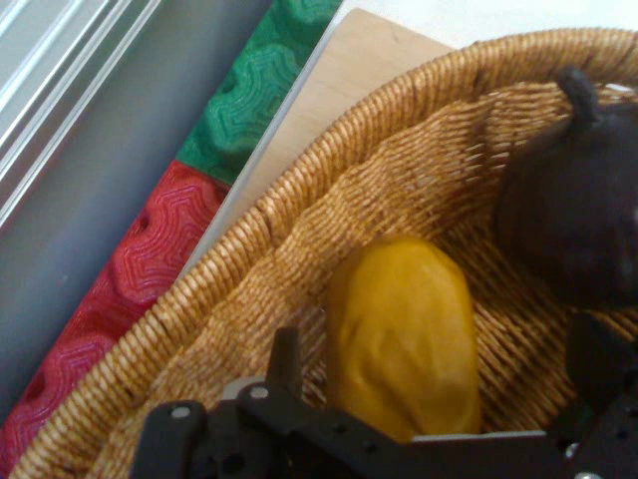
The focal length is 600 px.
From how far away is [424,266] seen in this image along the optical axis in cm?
20.3

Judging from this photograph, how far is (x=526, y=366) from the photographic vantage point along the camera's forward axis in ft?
0.806

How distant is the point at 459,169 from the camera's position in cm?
25.5

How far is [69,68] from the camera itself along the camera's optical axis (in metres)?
0.386

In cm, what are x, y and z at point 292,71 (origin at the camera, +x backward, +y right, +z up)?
(-53.5, -2.4, 14.8)

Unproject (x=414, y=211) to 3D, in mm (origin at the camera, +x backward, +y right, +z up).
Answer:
(-257, 40, 12)

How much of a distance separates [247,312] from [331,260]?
41 millimetres

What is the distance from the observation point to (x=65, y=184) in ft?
1.549

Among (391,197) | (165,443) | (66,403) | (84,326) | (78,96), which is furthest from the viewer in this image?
(84,326)

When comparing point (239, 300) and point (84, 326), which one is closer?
point (239, 300)

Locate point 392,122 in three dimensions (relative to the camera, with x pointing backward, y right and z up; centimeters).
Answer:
(-21.3, 2.6, 4.1)

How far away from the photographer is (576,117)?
21.0 centimetres

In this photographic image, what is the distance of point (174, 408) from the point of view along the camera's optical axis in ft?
0.400

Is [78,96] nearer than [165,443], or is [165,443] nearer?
[165,443]

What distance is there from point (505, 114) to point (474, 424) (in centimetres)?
12.1

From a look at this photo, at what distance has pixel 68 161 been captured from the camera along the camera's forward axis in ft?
1.521

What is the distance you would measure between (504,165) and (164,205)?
339 millimetres

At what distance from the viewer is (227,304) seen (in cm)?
20.8

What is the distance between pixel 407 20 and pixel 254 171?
110 millimetres

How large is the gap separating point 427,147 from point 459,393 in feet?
0.325

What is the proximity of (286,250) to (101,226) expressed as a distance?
37.0 cm

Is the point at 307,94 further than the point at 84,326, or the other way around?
the point at 84,326

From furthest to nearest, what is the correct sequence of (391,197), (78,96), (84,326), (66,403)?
(84,326) > (78,96) > (391,197) > (66,403)
